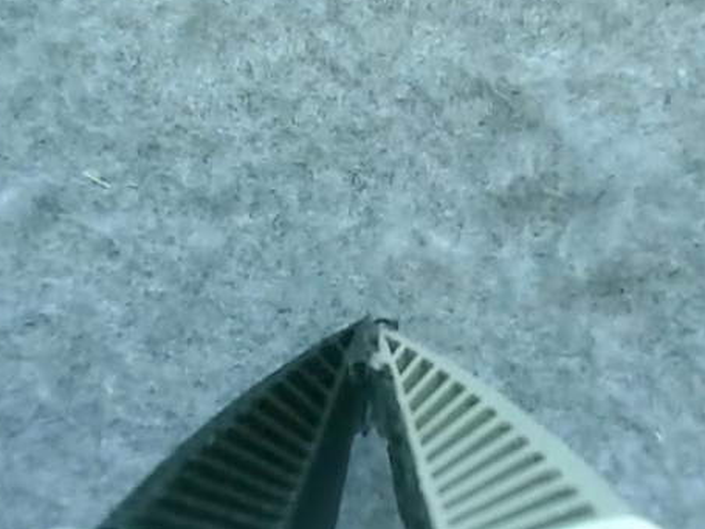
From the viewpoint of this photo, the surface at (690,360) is 13.3cm away.
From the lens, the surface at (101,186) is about 14.3cm away.
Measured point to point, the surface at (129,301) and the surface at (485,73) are 8.4cm apart.
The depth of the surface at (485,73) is 13.9cm.
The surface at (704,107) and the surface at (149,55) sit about 11.3cm from each other.
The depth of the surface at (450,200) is 13.8cm.
